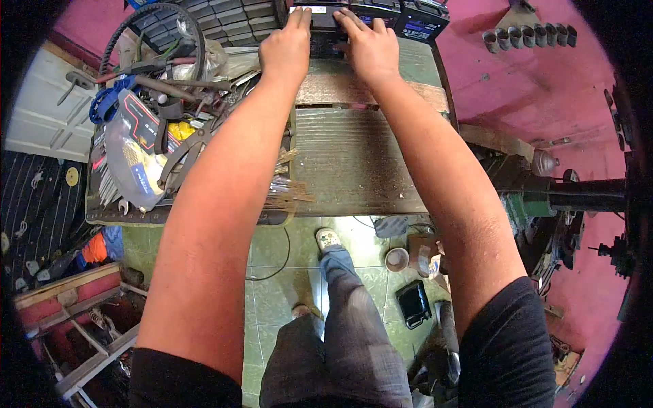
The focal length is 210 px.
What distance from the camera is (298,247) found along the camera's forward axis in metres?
1.137

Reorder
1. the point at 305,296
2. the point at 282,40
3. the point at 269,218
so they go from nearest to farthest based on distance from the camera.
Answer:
the point at 282,40 → the point at 269,218 → the point at 305,296

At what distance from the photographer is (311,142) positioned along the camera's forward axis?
372 millimetres

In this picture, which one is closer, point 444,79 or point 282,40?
point 282,40

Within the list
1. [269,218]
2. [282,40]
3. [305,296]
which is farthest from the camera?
[305,296]

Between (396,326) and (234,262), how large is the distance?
1360 millimetres

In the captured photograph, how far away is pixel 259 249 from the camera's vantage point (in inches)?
44.20

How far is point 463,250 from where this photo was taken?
0.178 metres

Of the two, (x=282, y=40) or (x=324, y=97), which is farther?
(x=324, y=97)

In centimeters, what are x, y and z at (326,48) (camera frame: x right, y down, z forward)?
(1.0, -30.3, 32.5)

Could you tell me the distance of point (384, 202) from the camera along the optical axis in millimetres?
381

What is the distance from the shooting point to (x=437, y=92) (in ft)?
1.240

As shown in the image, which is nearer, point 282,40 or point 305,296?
point 282,40

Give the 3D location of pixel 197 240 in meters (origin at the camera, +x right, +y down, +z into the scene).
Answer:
(-0.097, 0.028, 0.142)

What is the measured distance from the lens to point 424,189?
0.769 ft

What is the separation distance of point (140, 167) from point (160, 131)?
3.64 inches

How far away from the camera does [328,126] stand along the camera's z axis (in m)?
0.374

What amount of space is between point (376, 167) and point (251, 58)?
33.0 centimetres

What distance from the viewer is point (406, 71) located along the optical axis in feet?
1.216

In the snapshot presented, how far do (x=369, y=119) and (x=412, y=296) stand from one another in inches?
45.18

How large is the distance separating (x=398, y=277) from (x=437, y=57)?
1.137 metres

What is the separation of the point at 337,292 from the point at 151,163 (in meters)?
0.737

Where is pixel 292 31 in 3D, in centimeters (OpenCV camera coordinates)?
(-4.3, -26.1, 23.3)
